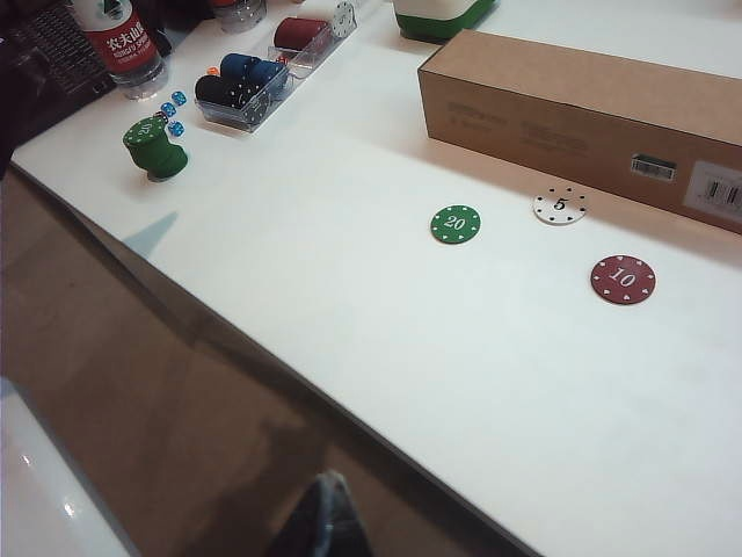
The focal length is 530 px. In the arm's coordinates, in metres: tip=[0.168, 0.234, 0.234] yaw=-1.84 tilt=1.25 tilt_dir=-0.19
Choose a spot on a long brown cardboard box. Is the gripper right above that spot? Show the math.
Long brown cardboard box: at (580, 103)
Spot straight below the gripper: below the image
Gap right in the image ≈ 0.112 m
Gap up in the image ≈ 0.294 m
Image right, in the arm's axes = (cos(yaw), sin(yaw)) = (cos(-1.84), sin(-1.84)) = (-0.266, -0.964)
Image up, in the arm's axes = (-sin(yaw), cos(yaw)) = (0.964, -0.266)
Move = gap right × image right + gap up × image up = 0.112 × (-0.266, -0.964) + 0.294 × (0.964, -0.266) = (0.254, -0.186) m
Goal = tip + move = (0.168, 0.234) + (0.254, -0.186) = (0.422, 0.048) m
Length of the move = √(0.254² + (-0.186)²) = 0.315 m
Lined up (within 0.02 m)? 0.315 ≥ 0.02, so no
